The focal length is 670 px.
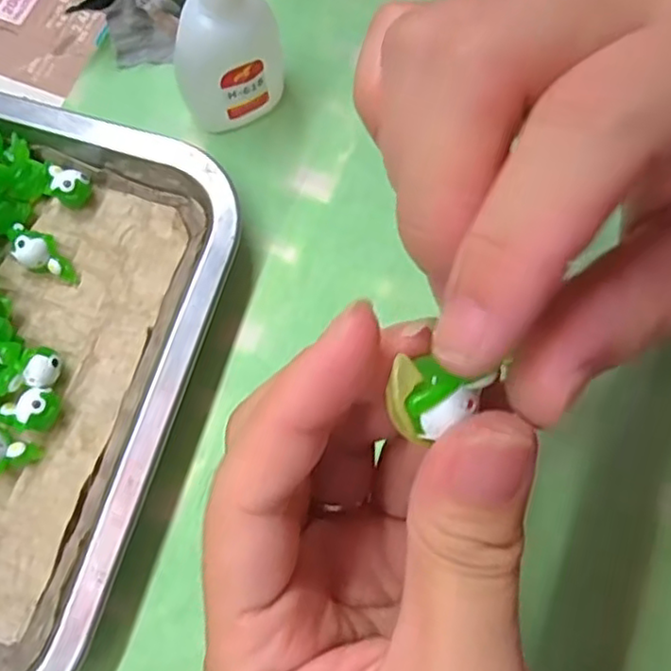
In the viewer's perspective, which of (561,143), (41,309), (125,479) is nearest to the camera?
(561,143)

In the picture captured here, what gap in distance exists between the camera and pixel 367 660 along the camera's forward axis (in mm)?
135

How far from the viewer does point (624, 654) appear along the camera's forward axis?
239 mm

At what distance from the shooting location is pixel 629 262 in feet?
0.402

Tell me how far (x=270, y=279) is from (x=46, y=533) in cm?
12.2

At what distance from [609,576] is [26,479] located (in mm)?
203

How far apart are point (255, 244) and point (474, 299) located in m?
0.173

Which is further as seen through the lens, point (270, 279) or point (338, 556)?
point (270, 279)

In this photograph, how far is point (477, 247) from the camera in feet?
0.351

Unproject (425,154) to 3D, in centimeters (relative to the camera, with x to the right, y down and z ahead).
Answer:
(1.5, -3.0, 11.0)

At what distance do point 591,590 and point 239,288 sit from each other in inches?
6.34

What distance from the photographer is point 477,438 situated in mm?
116

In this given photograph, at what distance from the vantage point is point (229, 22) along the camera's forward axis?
23.0 cm

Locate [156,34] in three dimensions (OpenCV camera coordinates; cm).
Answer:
(-8.0, -13.5, 28.3)

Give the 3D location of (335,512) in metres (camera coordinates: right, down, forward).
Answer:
(-0.001, 0.041, 0.165)

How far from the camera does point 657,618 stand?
0.243 m

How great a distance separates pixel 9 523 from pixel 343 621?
141 millimetres

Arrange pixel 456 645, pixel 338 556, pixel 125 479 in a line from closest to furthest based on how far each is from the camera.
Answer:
pixel 456 645, pixel 338 556, pixel 125 479

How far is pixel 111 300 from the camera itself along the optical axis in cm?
25.6

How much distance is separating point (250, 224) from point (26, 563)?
14.8cm

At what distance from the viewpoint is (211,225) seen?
0.249 meters

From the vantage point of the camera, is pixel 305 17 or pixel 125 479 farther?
pixel 305 17

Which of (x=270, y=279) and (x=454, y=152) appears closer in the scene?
(x=454, y=152)
